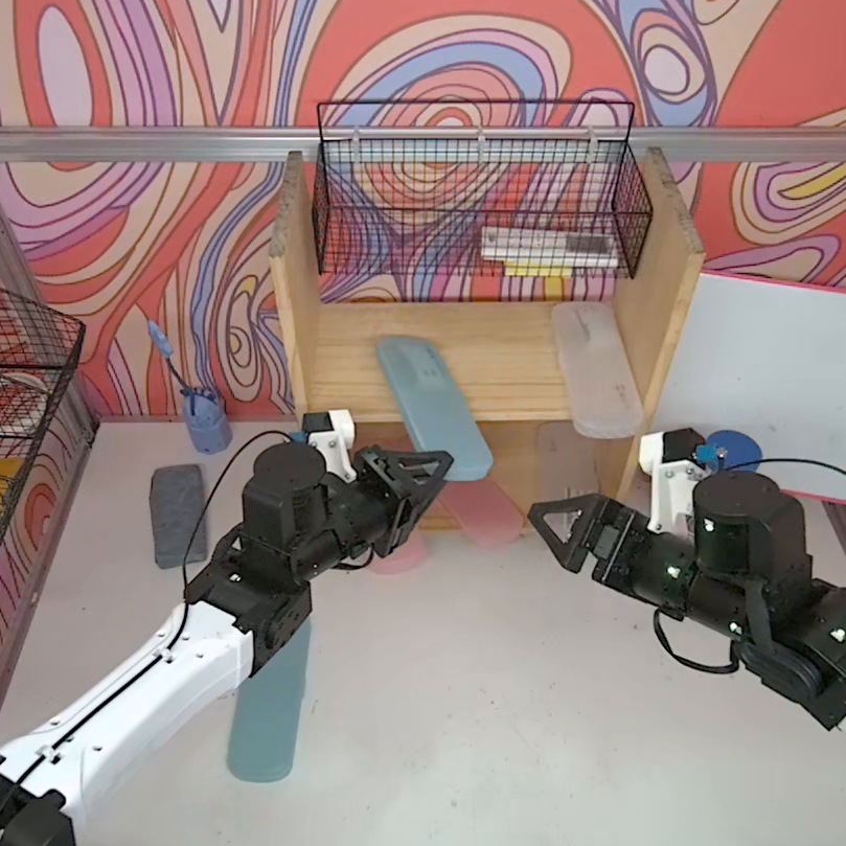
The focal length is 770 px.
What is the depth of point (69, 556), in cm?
107.9
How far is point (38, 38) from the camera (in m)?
0.84
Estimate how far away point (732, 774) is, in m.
0.87
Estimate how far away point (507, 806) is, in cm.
85.2
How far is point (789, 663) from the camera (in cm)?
49.9
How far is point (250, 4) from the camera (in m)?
0.83
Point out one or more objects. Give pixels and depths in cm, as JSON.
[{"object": "black wire basket on shelf", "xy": [481, 186], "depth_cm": 98.2}, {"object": "silver box in basket", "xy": [523, 249], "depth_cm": 83.3}, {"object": "grey felt eraser", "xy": [177, 489], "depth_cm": 110.5}, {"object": "blue pen cup", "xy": [208, 412], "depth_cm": 112.7}]
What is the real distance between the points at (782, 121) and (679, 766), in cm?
77.1
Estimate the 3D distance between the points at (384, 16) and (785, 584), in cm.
72.0
